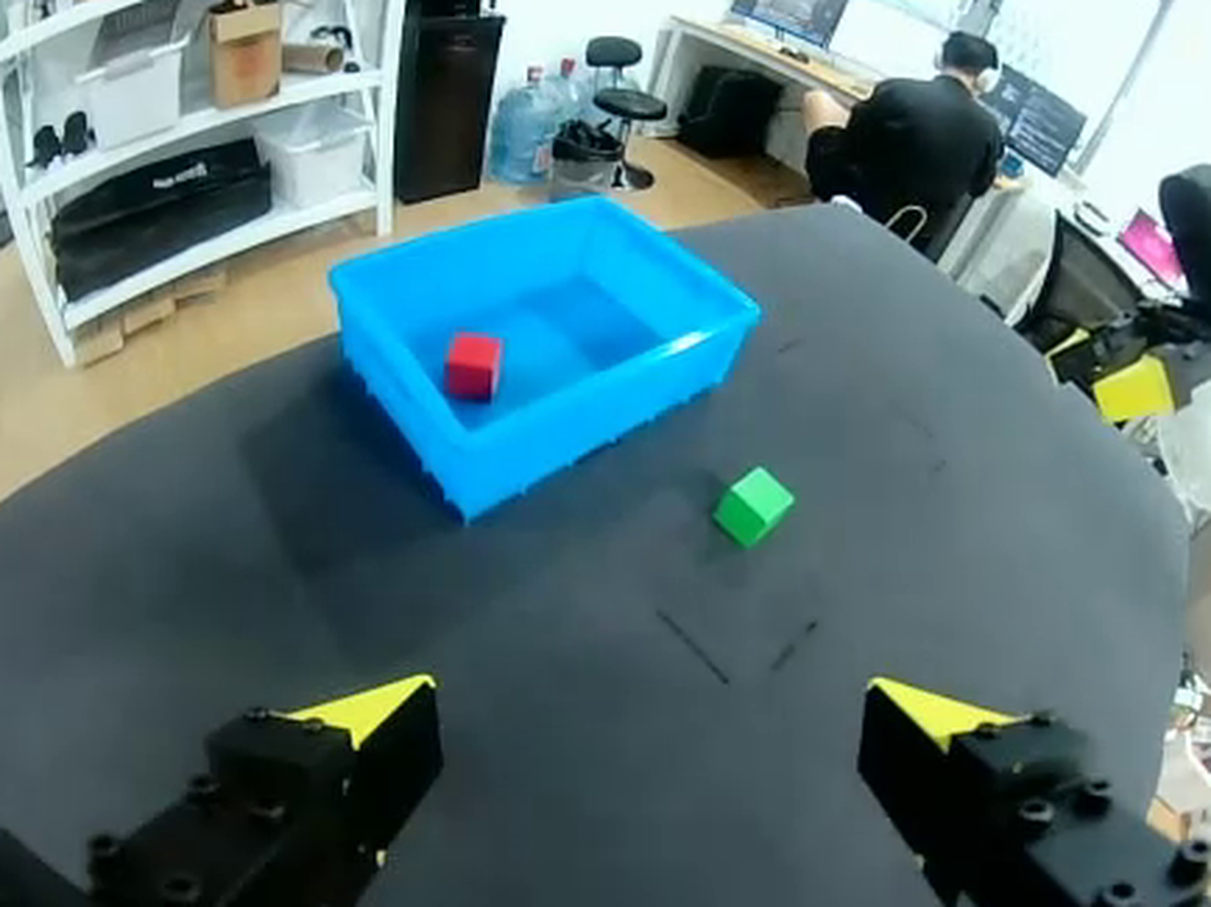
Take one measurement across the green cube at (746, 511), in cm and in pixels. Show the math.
Real size ≈ 4.3 cm
Endpoints: (724, 534), (777, 481)
Size in the image = √((777 − 724)² + (534 − 481)²) = 75 px
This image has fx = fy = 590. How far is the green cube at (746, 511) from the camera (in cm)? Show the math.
Distance from the camera = focal length × real size ÷ size in the image = 590 × 4.3 ÷ 75 = 33.8 cm
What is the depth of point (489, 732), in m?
0.239
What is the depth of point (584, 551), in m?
0.310
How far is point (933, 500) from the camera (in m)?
0.409
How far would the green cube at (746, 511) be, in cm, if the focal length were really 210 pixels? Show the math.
Distance from the camera = focal length × real size ÷ size in the image = 210 × 4.3 ÷ 75 = 12.0 cm
